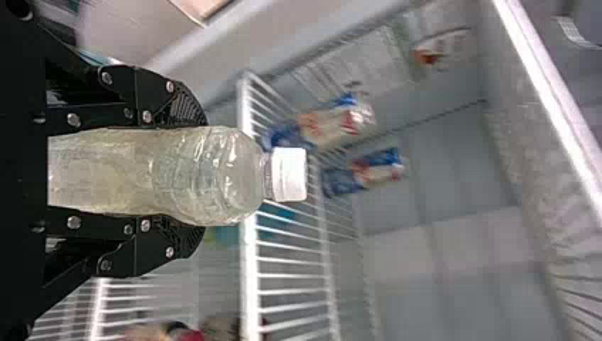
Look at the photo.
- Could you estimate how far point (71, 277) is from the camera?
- 10.7 centimetres
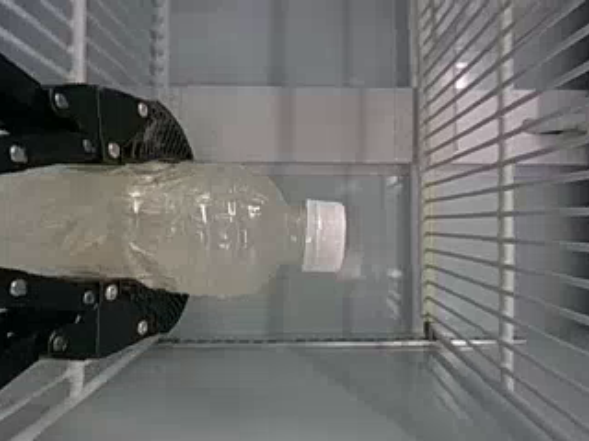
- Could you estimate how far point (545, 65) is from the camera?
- 43.1 centimetres
